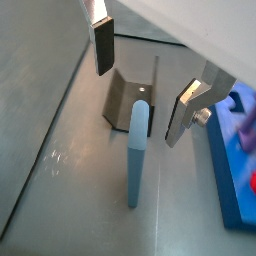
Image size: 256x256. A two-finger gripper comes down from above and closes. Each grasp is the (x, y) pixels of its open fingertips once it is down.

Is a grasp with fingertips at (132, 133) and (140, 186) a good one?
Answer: No

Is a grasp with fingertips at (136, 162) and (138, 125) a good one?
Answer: No

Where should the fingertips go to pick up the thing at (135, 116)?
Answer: [[121, 139], [154, 145]]

